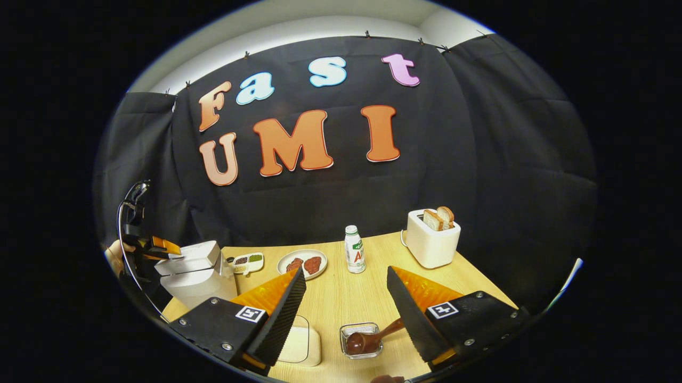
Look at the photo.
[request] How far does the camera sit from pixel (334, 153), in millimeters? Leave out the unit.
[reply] 737
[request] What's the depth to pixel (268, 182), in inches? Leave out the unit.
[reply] 30.7
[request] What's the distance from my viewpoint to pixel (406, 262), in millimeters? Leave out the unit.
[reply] 498
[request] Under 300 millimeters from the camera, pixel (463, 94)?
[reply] no
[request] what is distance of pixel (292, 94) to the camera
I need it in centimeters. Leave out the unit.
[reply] 66.3
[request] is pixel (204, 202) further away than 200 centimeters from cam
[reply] no
